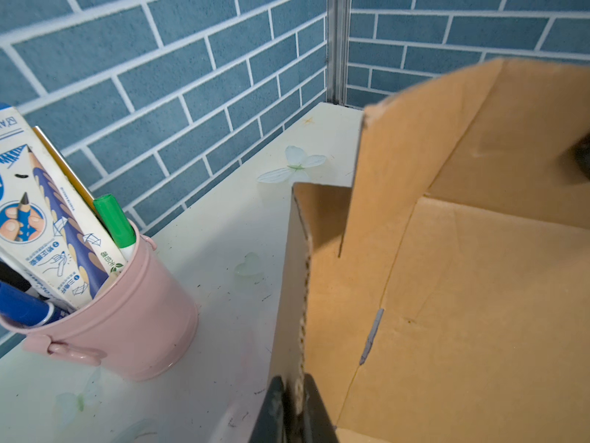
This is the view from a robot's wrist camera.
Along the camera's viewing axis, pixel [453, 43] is 0.452 metres out.
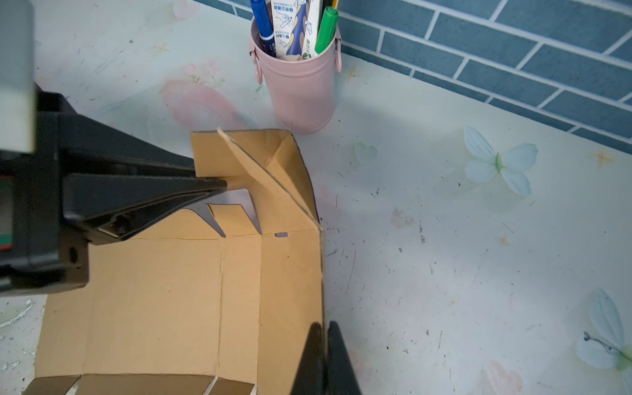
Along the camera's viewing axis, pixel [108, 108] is 0.358 metres out.
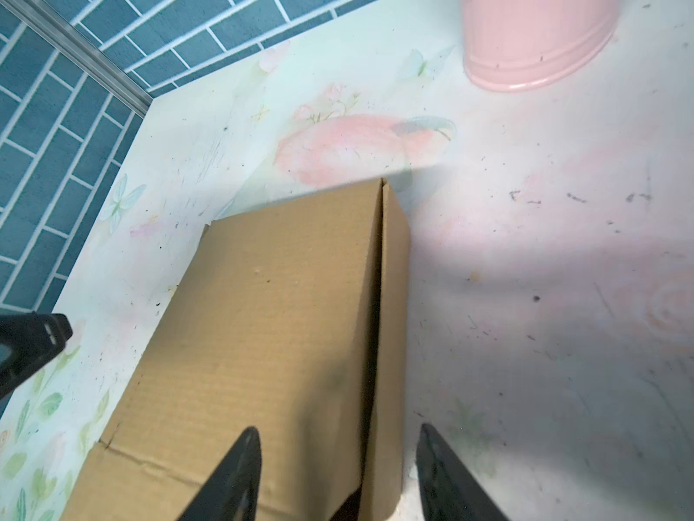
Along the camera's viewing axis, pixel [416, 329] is 0.186 metres out.
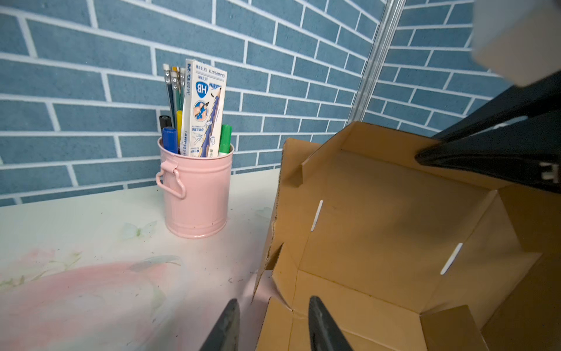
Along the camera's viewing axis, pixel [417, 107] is 0.551 metres out.
